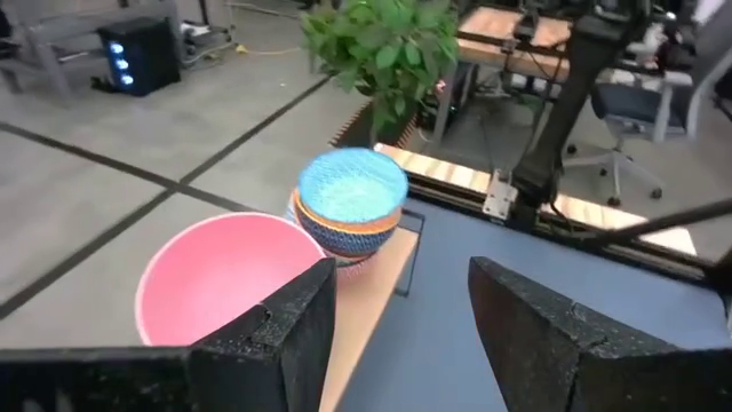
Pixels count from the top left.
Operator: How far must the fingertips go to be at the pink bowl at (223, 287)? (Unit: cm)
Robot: 29.6
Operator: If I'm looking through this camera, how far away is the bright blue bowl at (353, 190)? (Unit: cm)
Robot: 43.0
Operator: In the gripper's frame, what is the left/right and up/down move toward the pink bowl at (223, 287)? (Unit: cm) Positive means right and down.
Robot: -15.2, 13.8
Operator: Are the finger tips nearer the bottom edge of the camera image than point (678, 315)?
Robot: Nope
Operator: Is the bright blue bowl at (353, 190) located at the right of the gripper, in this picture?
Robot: Nope
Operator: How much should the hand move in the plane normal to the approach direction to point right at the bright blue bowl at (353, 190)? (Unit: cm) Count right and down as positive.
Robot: -2.9, 7.1
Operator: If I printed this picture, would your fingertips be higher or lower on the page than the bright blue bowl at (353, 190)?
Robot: Lower
